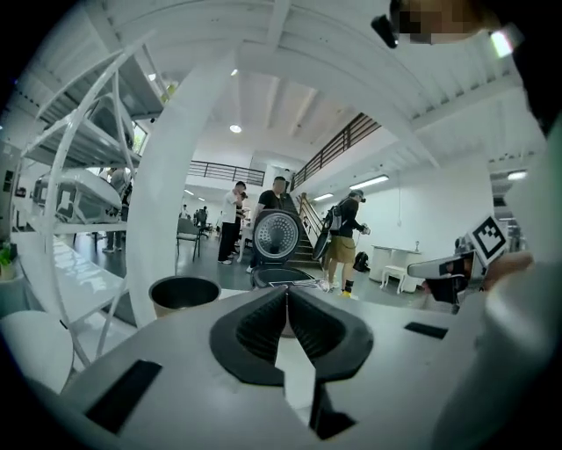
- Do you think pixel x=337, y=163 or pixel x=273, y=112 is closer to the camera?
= pixel x=337, y=163
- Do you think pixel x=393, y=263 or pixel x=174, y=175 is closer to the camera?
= pixel x=174, y=175
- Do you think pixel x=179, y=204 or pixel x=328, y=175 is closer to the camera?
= pixel x=179, y=204
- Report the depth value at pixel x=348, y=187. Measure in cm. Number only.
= 403
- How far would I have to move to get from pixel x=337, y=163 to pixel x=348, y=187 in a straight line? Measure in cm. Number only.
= 131
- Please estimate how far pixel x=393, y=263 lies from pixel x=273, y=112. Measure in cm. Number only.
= 644
